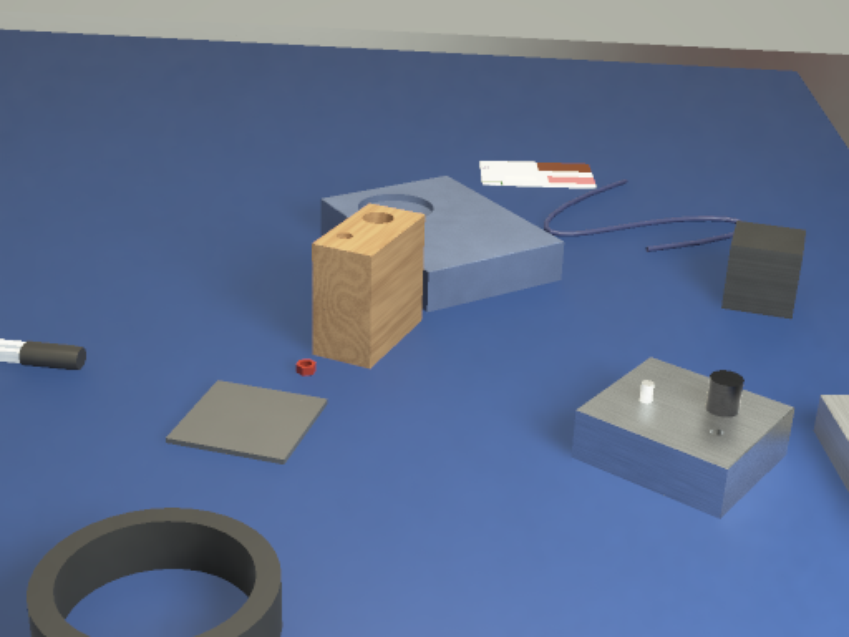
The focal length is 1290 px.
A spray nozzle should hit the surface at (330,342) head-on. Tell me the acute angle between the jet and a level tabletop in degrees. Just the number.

0

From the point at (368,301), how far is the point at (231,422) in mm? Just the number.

100

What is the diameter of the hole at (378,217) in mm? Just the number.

18

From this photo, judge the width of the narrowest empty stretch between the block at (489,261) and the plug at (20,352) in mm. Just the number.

195

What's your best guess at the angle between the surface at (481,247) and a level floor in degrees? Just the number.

0

